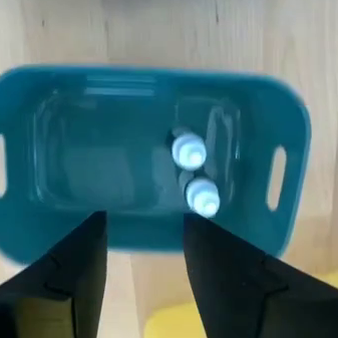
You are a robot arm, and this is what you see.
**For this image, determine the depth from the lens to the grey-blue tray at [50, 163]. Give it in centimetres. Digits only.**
21

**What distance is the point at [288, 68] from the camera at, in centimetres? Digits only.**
21

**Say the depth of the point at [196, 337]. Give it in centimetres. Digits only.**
22

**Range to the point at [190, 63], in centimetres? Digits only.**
20

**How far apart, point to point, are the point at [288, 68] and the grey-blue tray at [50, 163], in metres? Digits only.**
0.16

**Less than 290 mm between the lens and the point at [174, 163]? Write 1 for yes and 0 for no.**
1

